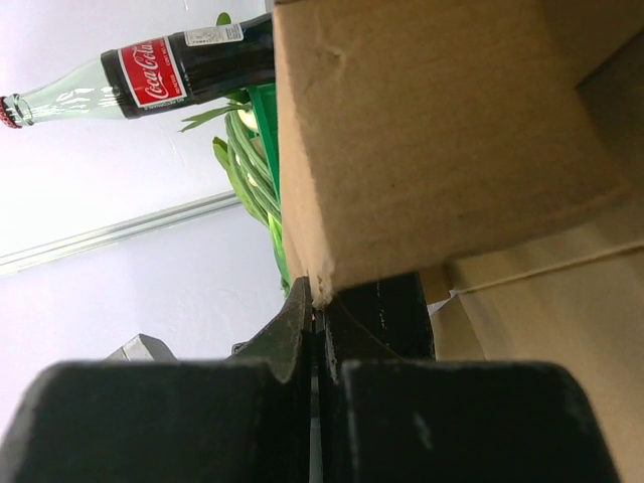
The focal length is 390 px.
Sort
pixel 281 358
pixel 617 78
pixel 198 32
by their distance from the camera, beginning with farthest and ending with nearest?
pixel 198 32 → pixel 617 78 → pixel 281 358

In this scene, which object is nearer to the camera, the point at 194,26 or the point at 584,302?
the point at 584,302

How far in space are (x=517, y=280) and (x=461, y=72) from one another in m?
0.127

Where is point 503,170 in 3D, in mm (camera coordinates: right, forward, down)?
(40, 85, -16)

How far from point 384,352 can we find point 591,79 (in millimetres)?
108

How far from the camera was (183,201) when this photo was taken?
92.5 cm

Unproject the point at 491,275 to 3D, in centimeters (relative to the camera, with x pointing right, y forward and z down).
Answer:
(8.9, 20.3, 1.7)

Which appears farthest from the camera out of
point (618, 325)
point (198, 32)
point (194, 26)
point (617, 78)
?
point (194, 26)

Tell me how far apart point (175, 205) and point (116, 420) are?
958 mm

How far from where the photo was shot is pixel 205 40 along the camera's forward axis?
0.349 meters

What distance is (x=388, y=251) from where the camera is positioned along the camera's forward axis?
0.275 feet

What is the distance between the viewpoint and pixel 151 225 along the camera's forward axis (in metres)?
0.906

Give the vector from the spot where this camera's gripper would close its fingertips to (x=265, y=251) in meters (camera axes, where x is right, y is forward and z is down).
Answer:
(-0.124, 0.755, 0.002)

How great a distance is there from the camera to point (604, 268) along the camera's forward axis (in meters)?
0.137

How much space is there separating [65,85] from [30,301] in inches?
27.13

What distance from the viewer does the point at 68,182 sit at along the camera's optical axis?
752 mm

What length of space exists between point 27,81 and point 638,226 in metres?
0.707

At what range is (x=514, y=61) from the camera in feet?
0.295

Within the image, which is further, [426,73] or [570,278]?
[570,278]

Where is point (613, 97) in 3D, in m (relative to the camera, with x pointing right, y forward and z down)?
(0.086, 0.115, -0.043)

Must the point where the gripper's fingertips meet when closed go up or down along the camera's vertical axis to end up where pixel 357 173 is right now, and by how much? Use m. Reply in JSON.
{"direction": "up", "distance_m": 0.033}

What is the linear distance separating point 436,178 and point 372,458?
2.65 inches

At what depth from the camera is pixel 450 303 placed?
248 mm

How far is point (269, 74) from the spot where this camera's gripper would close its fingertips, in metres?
0.300

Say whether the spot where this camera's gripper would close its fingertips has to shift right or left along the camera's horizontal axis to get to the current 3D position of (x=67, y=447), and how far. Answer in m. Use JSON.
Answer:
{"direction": "left", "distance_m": 0.017}

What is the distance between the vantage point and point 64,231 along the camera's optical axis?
2.911ft

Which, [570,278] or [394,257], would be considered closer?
[394,257]
